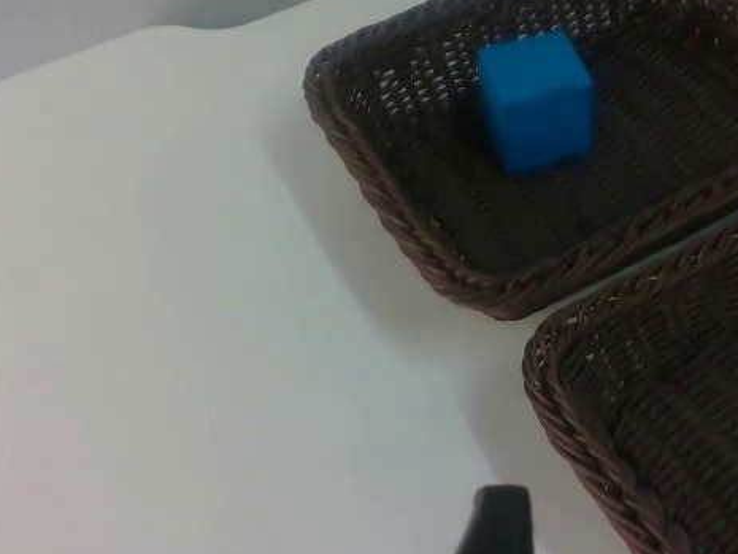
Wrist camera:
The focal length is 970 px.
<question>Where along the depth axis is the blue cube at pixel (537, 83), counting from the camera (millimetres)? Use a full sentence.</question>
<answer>From the viewpoint of this photo, the blue cube at pixel (537, 83) is 507 mm away.</answer>
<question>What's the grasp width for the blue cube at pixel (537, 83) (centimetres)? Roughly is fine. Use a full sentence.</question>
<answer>Measured across, the blue cube at pixel (537, 83) comes to 6 cm.</answer>
